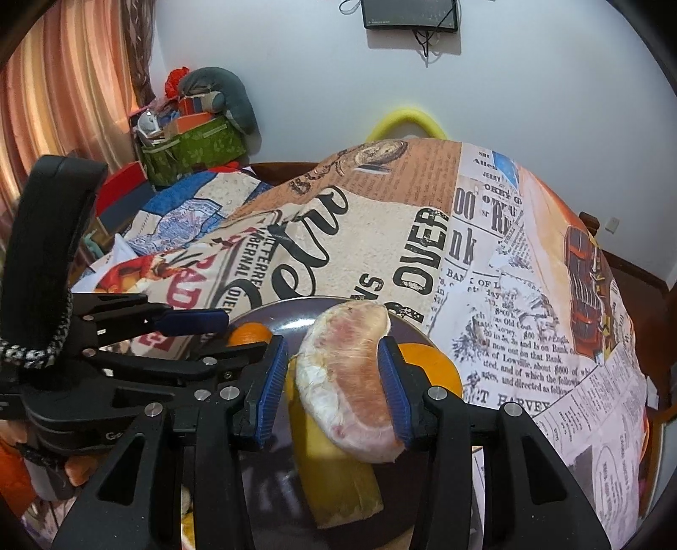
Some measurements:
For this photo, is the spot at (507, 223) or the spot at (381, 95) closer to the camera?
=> the spot at (507, 223)
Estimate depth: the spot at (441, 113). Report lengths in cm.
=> about 93 centimeters
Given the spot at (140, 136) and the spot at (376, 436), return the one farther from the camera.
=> the spot at (140, 136)
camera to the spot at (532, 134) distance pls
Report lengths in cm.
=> about 77 centimeters
